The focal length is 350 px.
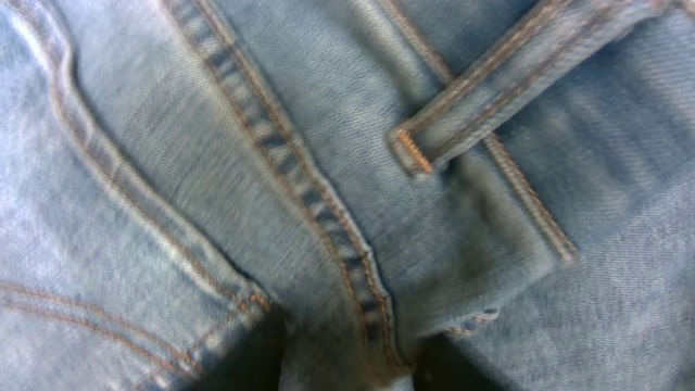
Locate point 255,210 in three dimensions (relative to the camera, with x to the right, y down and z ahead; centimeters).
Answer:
(-2.3, 0.4, 9.1)

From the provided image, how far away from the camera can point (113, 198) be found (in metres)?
0.095

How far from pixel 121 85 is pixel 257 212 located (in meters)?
0.049

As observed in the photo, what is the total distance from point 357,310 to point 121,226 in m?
0.069

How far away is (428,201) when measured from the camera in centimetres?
8.3

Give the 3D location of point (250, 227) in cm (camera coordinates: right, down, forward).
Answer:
(-2.5, 0.9, 9.2)

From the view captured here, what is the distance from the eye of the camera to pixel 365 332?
0.313ft

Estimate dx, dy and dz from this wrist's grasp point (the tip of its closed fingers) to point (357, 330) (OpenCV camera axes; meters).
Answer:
(0.004, 0.002, 0.001)

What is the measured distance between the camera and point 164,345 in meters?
0.102

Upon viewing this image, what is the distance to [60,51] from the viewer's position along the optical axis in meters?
0.095

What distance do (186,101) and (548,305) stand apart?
4.20 inches

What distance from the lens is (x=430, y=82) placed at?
0.255 ft

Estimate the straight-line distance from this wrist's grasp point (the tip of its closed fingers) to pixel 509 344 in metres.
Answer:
0.045

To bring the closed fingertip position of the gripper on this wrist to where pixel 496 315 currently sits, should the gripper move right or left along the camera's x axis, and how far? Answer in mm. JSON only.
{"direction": "right", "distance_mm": 41}

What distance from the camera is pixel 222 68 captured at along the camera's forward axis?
8.7 centimetres

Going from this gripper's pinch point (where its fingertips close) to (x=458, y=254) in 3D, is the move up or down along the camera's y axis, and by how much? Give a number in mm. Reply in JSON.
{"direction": "up", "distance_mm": 21}

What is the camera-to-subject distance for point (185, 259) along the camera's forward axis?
9.4cm

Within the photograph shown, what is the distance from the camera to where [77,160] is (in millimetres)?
95

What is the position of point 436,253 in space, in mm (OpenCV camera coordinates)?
(22, 14, 85)

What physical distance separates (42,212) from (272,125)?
7.4 cm

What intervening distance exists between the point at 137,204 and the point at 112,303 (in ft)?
0.109
